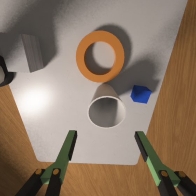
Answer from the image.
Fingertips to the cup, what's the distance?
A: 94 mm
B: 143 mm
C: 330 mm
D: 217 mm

B

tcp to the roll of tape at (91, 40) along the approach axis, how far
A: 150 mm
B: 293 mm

A

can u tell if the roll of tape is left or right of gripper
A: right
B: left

B

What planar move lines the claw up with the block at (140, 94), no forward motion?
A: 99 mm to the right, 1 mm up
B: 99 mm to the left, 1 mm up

A

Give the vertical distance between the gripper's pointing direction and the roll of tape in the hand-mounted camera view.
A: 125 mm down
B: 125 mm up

B

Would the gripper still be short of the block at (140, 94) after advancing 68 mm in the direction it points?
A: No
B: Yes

B

